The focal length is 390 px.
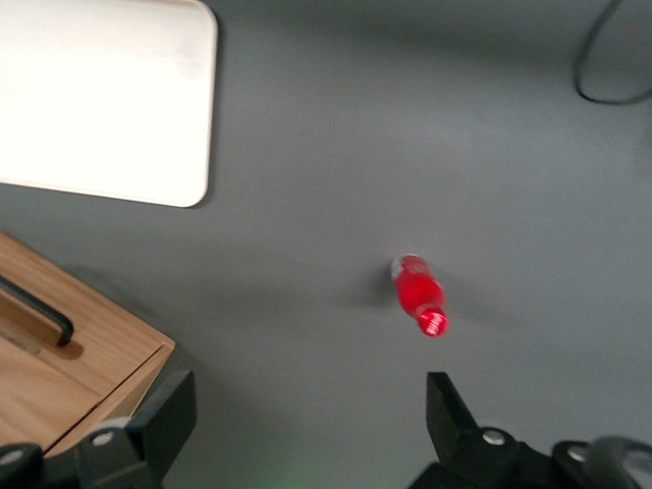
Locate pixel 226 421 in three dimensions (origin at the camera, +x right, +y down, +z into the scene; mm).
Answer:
(-171, 290, 641)

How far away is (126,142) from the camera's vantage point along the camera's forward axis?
1.803 ft

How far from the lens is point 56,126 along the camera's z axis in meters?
0.549

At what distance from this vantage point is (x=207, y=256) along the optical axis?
0.582 meters

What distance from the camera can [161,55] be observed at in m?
0.523

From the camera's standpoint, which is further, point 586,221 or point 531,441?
point 531,441

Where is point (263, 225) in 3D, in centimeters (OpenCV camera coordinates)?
(-9.7, -2.8, 56.7)

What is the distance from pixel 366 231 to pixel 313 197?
90mm

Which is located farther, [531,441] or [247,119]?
[531,441]

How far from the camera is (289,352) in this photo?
0.609 meters

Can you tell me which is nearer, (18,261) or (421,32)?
(421,32)

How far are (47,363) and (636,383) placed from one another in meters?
0.810

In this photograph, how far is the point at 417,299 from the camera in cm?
43.2

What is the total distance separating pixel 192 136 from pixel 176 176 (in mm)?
62

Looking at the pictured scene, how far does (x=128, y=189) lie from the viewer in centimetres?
56.3

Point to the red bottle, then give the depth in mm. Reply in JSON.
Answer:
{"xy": [420, 296], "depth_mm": 433}

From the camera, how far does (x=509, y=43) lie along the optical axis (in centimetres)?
50.1

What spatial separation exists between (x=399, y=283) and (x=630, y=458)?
387mm
